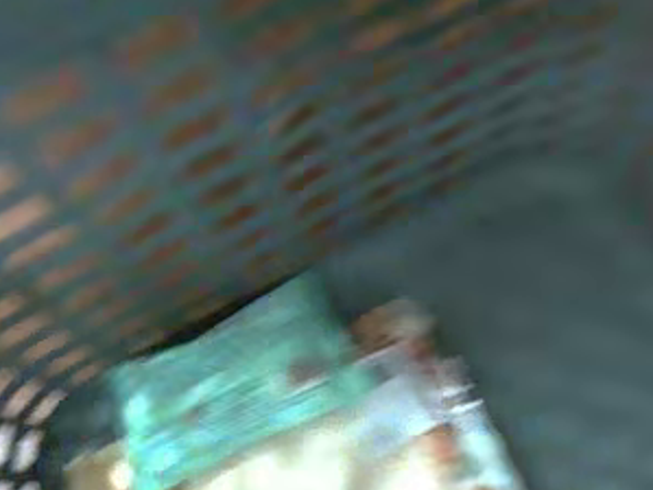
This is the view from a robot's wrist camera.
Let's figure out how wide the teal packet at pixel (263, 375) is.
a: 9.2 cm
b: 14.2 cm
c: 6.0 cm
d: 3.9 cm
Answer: c
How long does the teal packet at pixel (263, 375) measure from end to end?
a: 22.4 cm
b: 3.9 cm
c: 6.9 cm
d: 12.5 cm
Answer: d
